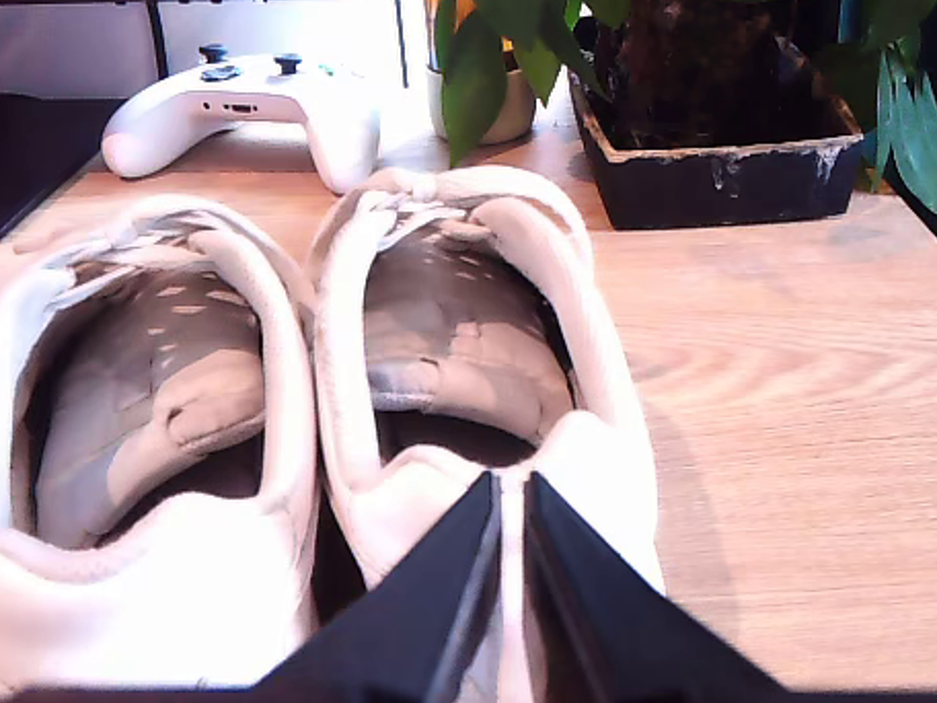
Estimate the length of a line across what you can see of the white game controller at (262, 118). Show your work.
Real size ≈ 14.7 cm
Edge pixels: (119, 108), (378, 126)
Size in the image = √((378 − 119)² + (126 − 108)²) = 260 px
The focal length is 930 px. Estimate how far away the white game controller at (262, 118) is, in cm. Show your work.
Distance from the camera = focal length × real size / size in the image = 930 × 14.7 / 260 = 52.6 cm
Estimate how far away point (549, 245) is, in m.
0.26
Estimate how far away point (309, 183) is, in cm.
51.7
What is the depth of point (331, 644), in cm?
8.5
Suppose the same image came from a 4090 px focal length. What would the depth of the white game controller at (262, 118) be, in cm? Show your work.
Distance from the camera = focal length × real size / size in the image = 4090 × 14.7 / 260 = 231.2 cm
